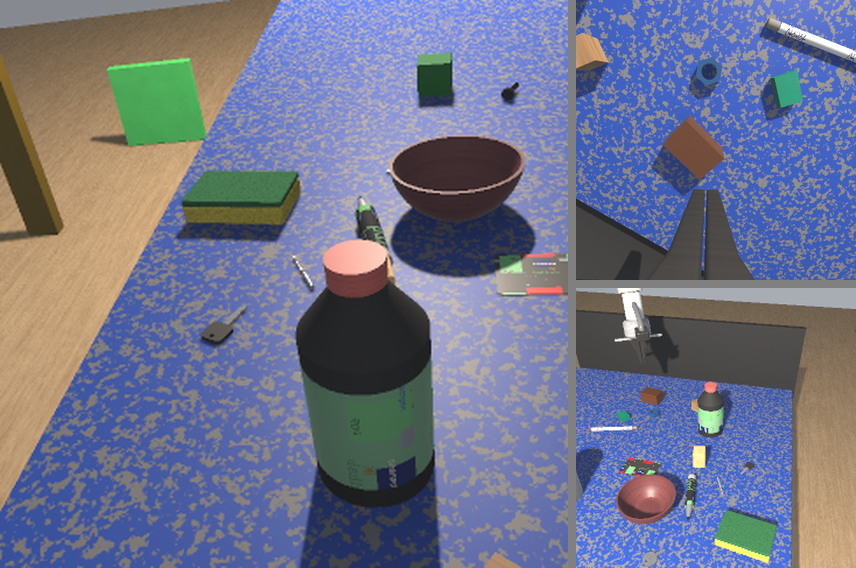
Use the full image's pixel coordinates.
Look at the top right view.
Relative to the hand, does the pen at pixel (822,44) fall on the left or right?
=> Right
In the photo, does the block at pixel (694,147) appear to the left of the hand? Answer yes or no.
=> Yes
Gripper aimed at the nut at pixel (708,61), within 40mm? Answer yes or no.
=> No
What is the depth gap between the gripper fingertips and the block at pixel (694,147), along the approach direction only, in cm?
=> 9.8cm
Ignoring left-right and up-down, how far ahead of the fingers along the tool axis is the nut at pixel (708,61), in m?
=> 0.136m
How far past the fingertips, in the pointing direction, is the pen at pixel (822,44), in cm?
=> 14.4cm
